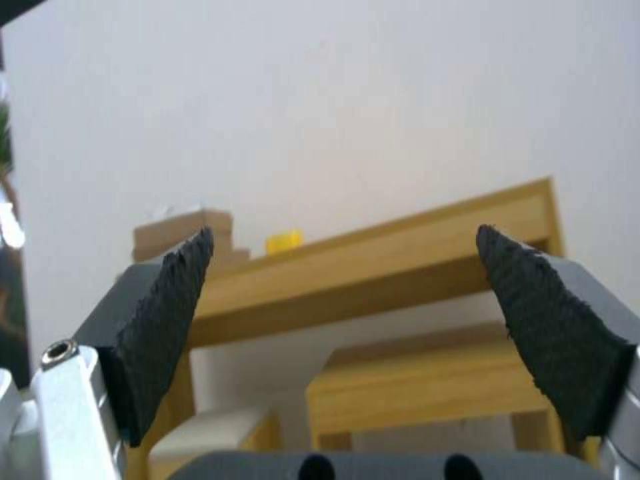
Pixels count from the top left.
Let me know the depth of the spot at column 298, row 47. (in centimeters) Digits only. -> 139
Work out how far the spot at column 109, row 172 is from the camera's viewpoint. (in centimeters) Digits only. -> 153
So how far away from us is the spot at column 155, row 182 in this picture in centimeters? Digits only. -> 159
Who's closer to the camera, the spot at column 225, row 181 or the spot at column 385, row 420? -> spot at column 385, row 420
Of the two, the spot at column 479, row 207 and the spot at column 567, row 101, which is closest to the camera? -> spot at column 479, row 207
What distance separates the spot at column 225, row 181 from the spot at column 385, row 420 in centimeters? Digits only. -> 106
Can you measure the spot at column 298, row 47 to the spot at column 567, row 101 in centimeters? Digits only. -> 103
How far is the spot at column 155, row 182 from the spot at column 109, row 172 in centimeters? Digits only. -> 20
